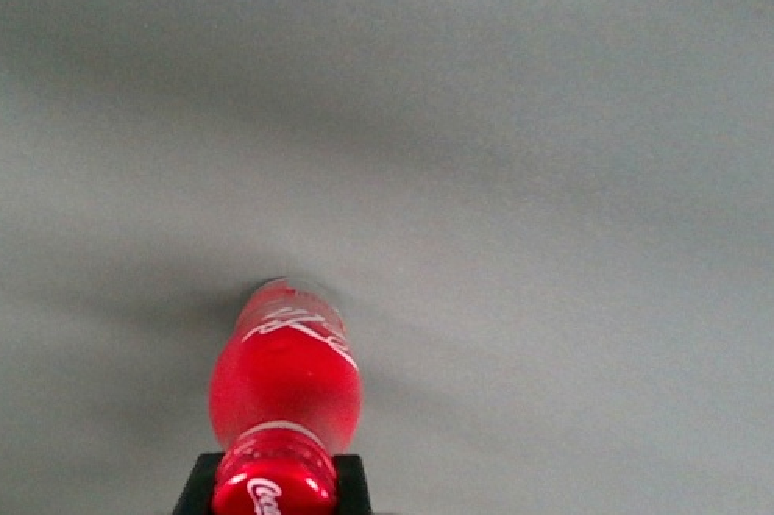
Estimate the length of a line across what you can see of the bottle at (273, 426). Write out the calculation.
Actual size ≈ 4.4 cm
Opposite edges: (213, 426), (356, 426)
Size in the image = 356 − 213 = 143 px
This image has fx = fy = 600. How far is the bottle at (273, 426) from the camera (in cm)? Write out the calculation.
Depth = focal length × actual size / size in the image = 600 × 4.4 / 143 = 18.5 cm
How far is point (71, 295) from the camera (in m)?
0.299
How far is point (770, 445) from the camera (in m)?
0.332
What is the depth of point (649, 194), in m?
0.306
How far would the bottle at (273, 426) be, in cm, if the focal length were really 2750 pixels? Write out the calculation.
Depth = focal length × actual size / size in the image = 2750 × 4.4 / 143 = 84.6 cm
